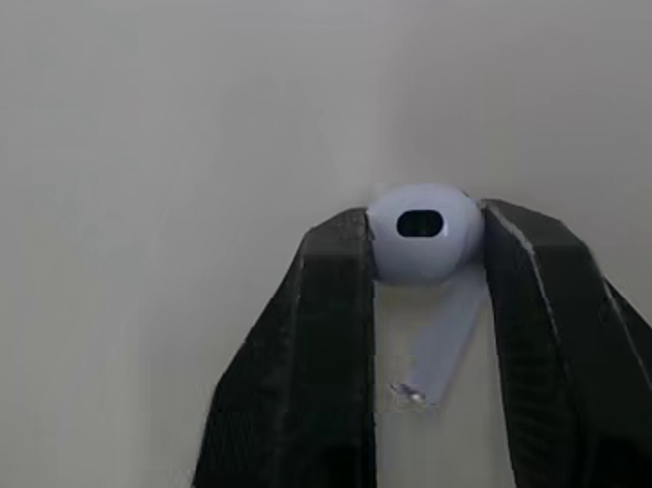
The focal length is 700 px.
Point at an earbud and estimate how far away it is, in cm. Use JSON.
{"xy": [426, 225], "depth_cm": 9.1}
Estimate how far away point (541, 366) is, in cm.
7.0
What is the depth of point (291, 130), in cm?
10.4
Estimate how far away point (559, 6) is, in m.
0.102
